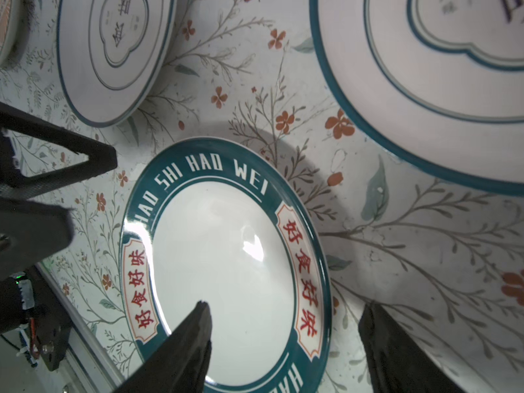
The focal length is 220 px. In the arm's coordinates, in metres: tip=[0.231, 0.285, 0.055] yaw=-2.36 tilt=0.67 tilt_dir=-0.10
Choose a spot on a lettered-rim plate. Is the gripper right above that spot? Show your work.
Lettered-rim plate: at (306, 352)
Spot straight below the gripper: (308, 294)
Offset right in the picture ≈ -0.002 m
Offset up in the picture ≈ -0.029 m
Picture right, in the arm's axes = (cos(yaw), sin(yaw)) = (cos(-2.36), sin(-2.36)) = (-0.710, -0.704)
Picture up, in the arm's axes = (-sin(yaw), cos(yaw)) = (0.704, -0.710)
Move = offset right * picture right + offset up * picture up = -0.002 * (-0.710, -0.704) + (-0.029) * (0.704, -0.710) = (-0.019, 0.022) m
Goal = tip + move = (0.231, 0.285) + (-0.019, 0.022) = (0.212, 0.307) m
Distance to move = sqrt((-0.019)^2 + 0.022^2) = 0.029 m
Lined up (within 0.02 m)? 0.029 >= 0.02, so no
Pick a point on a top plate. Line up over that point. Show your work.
Top plate: at (472, 85)
Spot straight below the gripper: (308, 294)
Offset right in the picture ≈ 0.072 m
Offset up in the picture ≈ 0.093 m
Picture right, in the arm's axes = (cos(yaw), sin(yaw)) = (cos(-2.36), sin(-2.36)) = (-0.710, -0.704)
Picture up, in the arm's axes = (-sin(yaw), cos(yaw)) = (0.704, -0.710)
Move = offset right * picture right + offset up * picture up = 0.072 * (-0.710, -0.704) + 0.093 * (0.704, -0.710) = (0.014, -0.117) m
Goal = tip + move = (0.231, 0.285) + (0.014, -0.117) = (0.245, 0.168) m
Distance to move = sqrt(0.014^2 + (-0.117)^2) = 0.118 m
Lined up before moving (within 0.02 m)? 0.118 >= 0.02, so no
